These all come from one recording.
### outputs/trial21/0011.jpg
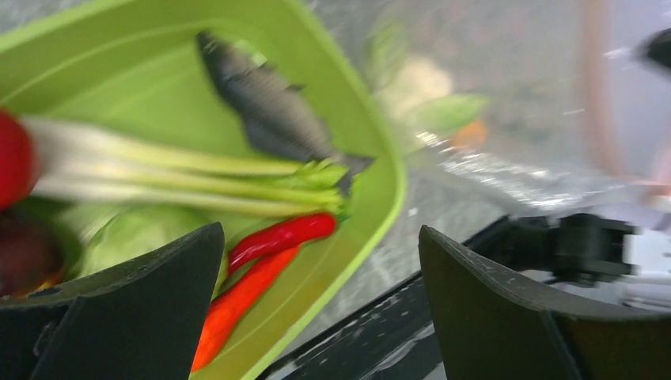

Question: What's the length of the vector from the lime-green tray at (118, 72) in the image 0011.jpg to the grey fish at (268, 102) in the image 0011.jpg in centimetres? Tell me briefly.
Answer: Estimated: 13.1 centimetres.

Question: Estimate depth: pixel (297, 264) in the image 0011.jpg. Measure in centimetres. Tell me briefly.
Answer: 34.9 centimetres, roughly.

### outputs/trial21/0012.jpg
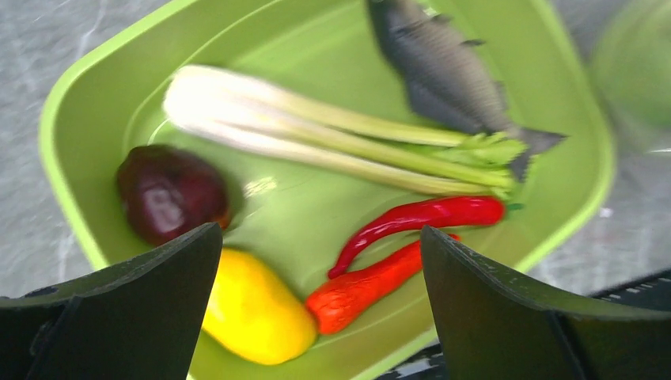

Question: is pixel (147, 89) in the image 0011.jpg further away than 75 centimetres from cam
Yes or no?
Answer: No.

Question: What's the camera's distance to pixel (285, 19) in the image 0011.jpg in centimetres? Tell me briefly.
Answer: 32.0 centimetres from the camera.

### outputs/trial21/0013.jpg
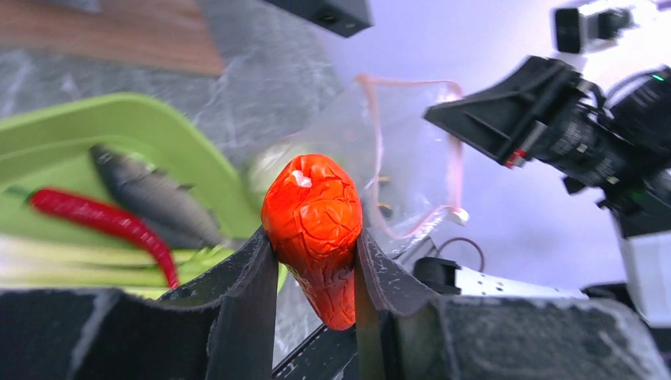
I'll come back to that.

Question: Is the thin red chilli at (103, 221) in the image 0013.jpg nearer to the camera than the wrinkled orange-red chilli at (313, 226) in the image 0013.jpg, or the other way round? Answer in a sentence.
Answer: The wrinkled orange-red chilli is closer.

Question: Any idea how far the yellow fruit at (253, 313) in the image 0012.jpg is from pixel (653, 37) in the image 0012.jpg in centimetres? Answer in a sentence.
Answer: That's roughly 31.4 centimetres.

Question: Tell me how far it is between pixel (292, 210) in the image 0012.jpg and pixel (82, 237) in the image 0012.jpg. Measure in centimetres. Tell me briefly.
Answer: Estimated: 15.1 centimetres.

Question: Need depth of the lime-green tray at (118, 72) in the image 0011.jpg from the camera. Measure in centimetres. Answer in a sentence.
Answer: It's roughly 29.7 centimetres from the lens.

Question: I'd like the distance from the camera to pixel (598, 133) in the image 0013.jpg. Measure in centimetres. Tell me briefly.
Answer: Estimated at 31.9 centimetres.

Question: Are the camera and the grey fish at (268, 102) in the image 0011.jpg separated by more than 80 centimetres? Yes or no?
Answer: No.

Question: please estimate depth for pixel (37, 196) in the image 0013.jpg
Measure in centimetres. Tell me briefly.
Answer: Depth: 31.2 centimetres.

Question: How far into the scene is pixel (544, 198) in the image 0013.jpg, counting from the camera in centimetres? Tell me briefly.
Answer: Roughly 69.2 centimetres from the viewpoint.

